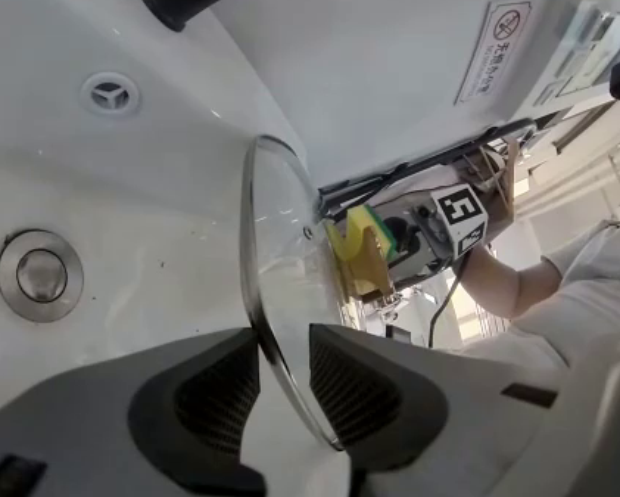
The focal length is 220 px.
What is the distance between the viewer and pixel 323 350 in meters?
0.097

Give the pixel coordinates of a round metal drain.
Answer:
(40, 275)

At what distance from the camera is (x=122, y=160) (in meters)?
0.111

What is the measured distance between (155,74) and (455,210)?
37.8 centimetres

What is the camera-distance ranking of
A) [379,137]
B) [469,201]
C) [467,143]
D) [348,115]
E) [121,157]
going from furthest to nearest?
[467,143] → [379,137] → [348,115] → [469,201] → [121,157]

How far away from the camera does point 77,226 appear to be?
0.111 metres

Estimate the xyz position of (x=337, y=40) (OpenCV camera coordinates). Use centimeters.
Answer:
(4.1, -24.5, 19.8)

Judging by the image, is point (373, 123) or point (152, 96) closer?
point (152, 96)

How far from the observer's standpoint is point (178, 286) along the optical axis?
195mm

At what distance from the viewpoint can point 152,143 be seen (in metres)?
0.113

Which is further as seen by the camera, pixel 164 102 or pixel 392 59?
pixel 392 59

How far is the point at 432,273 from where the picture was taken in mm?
353

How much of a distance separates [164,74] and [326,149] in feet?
1.245

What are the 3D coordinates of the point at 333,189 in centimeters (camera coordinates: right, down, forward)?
(6.9, -16.6, 61.5)

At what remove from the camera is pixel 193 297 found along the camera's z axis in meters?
0.210

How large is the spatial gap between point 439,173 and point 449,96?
1.379 feet

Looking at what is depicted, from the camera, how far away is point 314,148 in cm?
40.4

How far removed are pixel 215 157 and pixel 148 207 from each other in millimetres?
85
